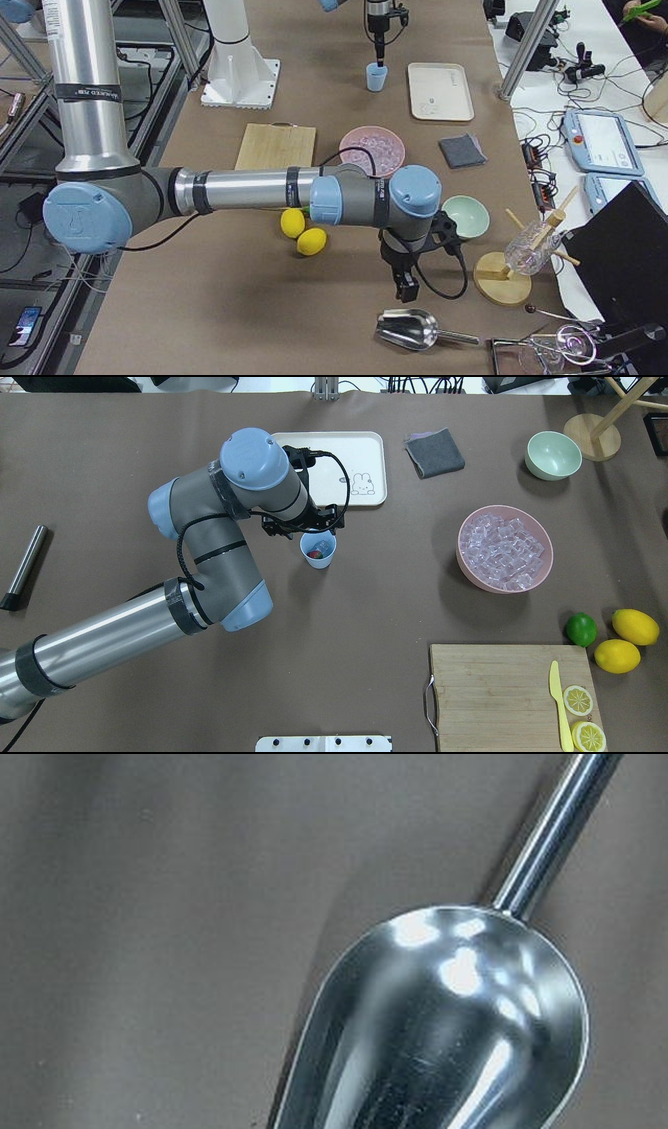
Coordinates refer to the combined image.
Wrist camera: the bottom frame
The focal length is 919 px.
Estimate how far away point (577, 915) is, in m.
0.37
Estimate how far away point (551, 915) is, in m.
0.37
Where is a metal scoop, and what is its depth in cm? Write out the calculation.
Location: (426, 1099)
Opposite edges: (414, 911), (585, 1053)
Size in pixels = √((585 − 414)² + (1053 − 911)²) = 222 px
Actual size ≈ 7.9 cm
Depth = focal length × actual size ÷ size in pixels = 919 × 7.9 ÷ 222 = 32.7 cm
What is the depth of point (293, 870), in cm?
36.1
